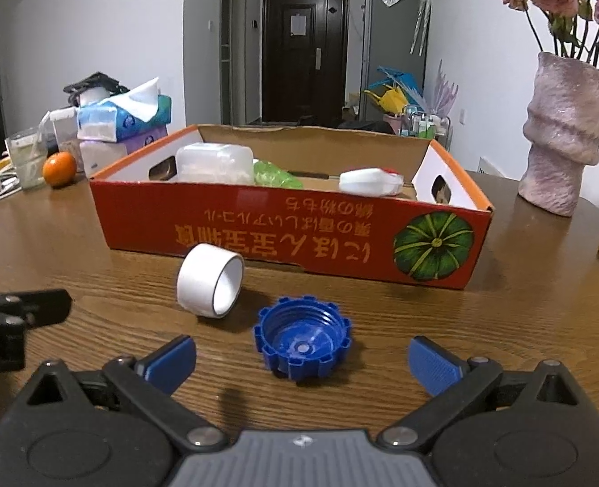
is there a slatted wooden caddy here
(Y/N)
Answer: N.
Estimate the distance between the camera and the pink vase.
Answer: About 337 millimetres.
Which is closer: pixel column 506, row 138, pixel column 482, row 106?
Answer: Pixel column 506, row 138.
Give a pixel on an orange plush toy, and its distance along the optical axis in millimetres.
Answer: Not in frame.
